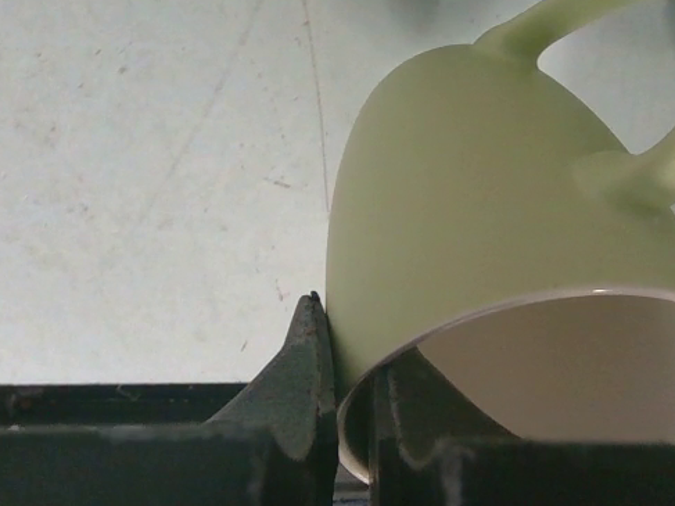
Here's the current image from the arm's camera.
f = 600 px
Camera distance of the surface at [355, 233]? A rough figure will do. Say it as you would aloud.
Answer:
twelve centimetres
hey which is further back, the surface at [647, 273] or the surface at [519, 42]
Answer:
the surface at [519, 42]
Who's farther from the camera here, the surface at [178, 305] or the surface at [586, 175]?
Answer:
the surface at [178, 305]
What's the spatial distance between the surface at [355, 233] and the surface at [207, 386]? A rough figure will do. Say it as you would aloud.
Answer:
twenty-three centimetres
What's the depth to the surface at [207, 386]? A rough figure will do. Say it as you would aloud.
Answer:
thirty-three centimetres
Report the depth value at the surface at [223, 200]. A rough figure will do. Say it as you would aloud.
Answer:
twenty-six centimetres
